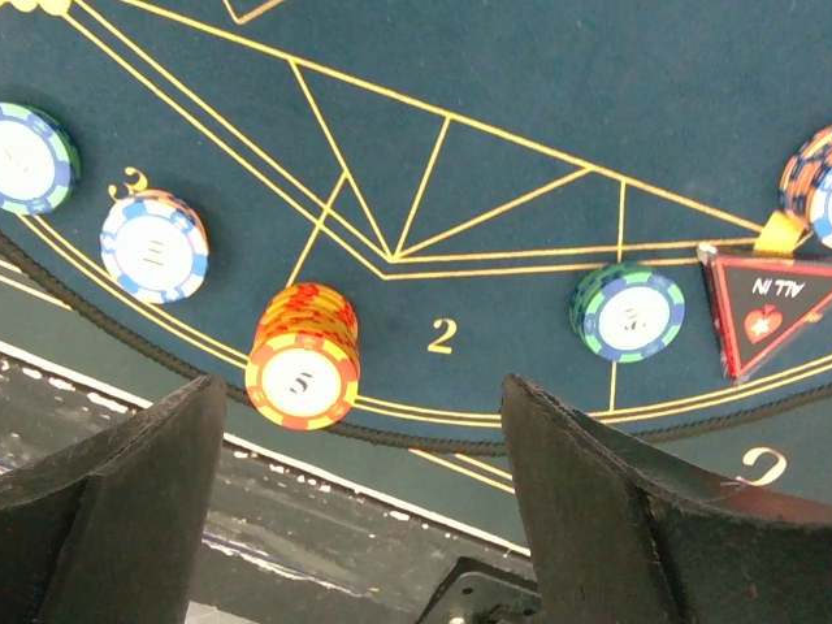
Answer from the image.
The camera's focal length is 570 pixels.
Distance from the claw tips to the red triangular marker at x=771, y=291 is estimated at seven inches.
